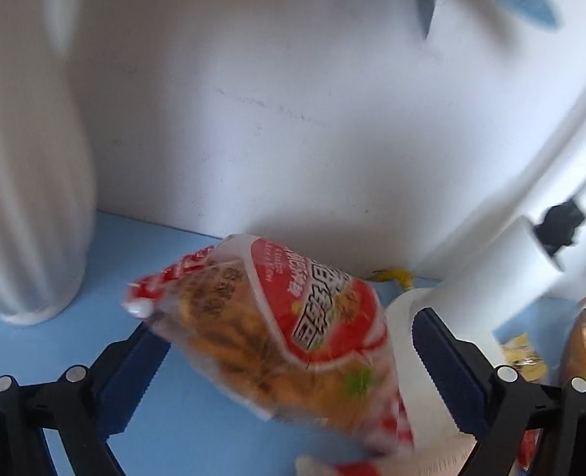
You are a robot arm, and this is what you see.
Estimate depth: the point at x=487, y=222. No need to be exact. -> The depth of the point at x=487, y=222 is 203 mm.
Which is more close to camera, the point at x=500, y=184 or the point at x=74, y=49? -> The nearer to the camera, of the point at x=500, y=184 and the point at x=74, y=49, is the point at x=74, y=49.
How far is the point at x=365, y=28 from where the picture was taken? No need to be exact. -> The range from the camera to the point at x=365, y=28 is 102 mm.
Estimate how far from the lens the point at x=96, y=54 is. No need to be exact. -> The point at x=96, y=54 has a depth from the camera of 93 mm.
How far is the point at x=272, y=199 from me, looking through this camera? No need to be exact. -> The photo places the point at x=272, y=199 at a depth of 171 mm.
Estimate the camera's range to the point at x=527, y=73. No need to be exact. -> The estimated depth of the point at x=527, y=73 from the camera is 111 mm.
